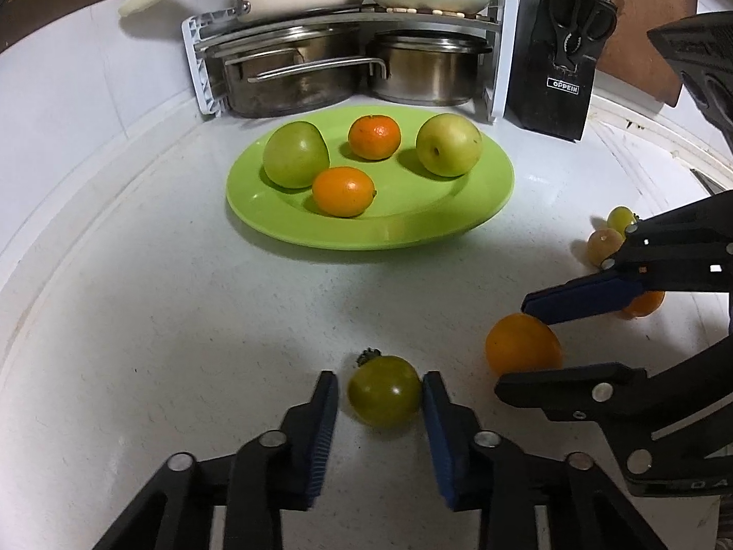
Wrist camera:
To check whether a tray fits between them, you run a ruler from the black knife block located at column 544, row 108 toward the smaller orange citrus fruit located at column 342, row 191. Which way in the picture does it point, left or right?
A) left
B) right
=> A
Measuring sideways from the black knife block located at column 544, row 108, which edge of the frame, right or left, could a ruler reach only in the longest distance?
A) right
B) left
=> B
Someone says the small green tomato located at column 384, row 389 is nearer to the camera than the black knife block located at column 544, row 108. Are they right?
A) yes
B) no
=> A
